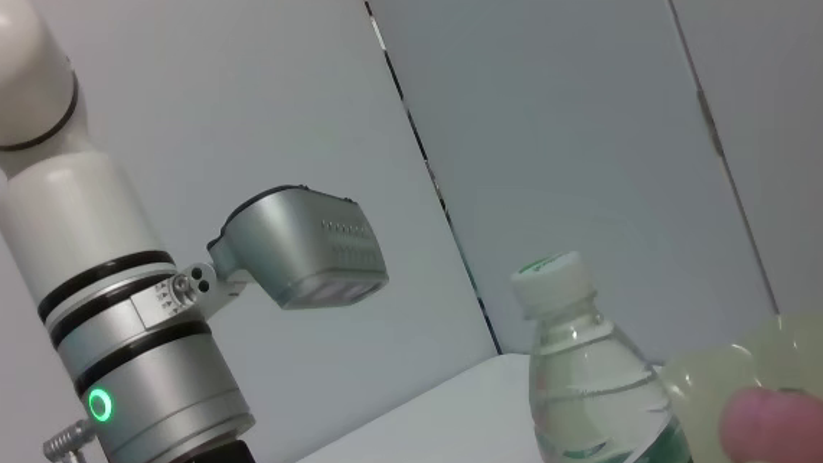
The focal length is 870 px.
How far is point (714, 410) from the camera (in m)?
0.538
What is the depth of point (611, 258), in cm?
74.7
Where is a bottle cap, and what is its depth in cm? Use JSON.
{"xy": [551, 284], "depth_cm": 35.6}
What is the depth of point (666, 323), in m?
0.719
